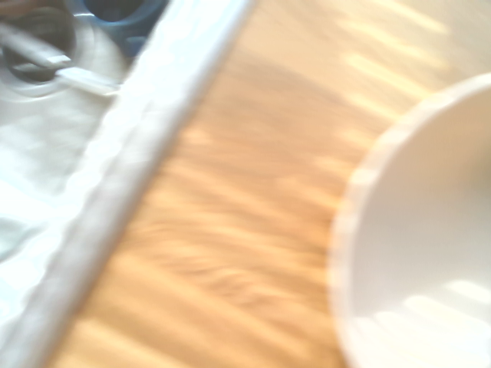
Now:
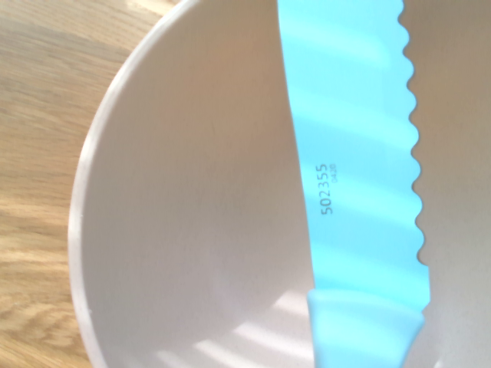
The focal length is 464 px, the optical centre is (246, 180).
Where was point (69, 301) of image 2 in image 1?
[257, 271]
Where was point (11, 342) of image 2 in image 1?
[210, 292]
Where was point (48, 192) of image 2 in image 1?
[256, 187]
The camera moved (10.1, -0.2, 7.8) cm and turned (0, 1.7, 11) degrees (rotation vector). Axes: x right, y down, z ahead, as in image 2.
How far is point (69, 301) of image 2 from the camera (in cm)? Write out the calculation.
In image 1: (257, 271)
Lens distortion: small
Without the rotation = (257, 271) rotated by (0, -1.7, -11) degrees = (260, 268)
Shift in x = 260 - 69 = 191 px
Pixels from centre = 260 - 246 = 14 px
Depth = (focal length × move right - pixels from centre × move ahead) / shift = (464 × 10.1 - 14 × 7.8) / 191 = (4686.4 - 109.2) / 191 = 4577.2 / 191 = 24.0 cm
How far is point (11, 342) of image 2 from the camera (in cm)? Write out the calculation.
In image 1: (210, 292)
Lens distortion: small
Without the rotation = (210, 292) rotated by (0, -1.7, -11) degrees = (218, 298)
Shift in x = 218 - 11 = 207 px
Pixels from centre = 218 - 246 = -28 px
Depth = (focal length × move right - pixels from centre × move ahead) / shift = (464 × 10.1 - (-28) × 7.8) / 207 = (4686.4 - (-218.4)) / 207 = 4904.8 / 207 = 23.7 cm
